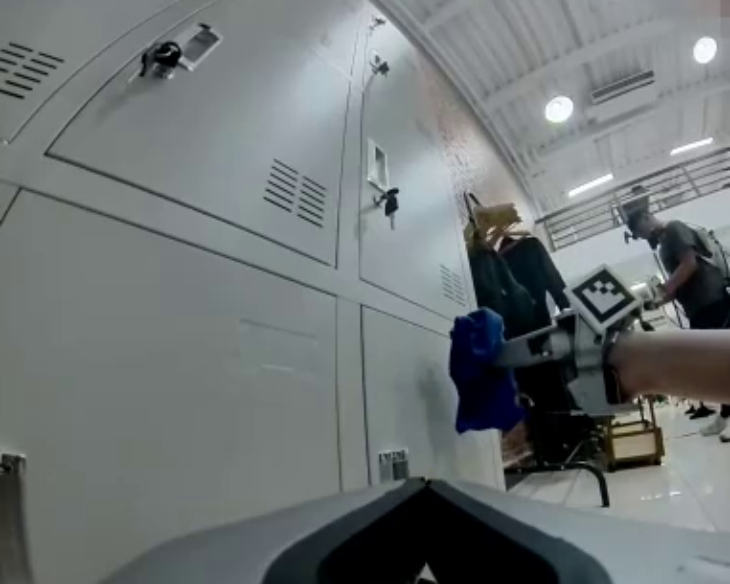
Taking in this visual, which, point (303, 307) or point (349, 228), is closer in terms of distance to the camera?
point (303, 307)

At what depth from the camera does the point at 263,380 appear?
0.661ft

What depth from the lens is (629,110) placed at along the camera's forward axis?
3.026 m

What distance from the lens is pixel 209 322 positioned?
0.193 metres

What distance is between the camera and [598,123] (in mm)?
3363

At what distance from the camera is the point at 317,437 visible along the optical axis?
208 mm

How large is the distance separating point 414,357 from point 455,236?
1.081 ft

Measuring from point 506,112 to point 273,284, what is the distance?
5.104 m

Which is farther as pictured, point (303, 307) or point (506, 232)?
point (506, 232)

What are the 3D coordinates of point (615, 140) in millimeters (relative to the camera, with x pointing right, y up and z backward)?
(3736, 2606, -3343)

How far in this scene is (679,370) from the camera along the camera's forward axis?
0.574ft

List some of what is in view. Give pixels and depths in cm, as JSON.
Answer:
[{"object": "door faces", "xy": [158, 372], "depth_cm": 15.8}]

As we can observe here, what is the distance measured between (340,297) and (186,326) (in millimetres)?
141

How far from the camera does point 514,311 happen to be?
3.493 feet

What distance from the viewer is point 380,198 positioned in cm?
41.1

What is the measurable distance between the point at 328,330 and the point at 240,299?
80mm

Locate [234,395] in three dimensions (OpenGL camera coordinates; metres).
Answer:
(-0.089, -0.066, -0.183)

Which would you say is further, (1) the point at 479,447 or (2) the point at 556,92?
(2) the point at 556,92
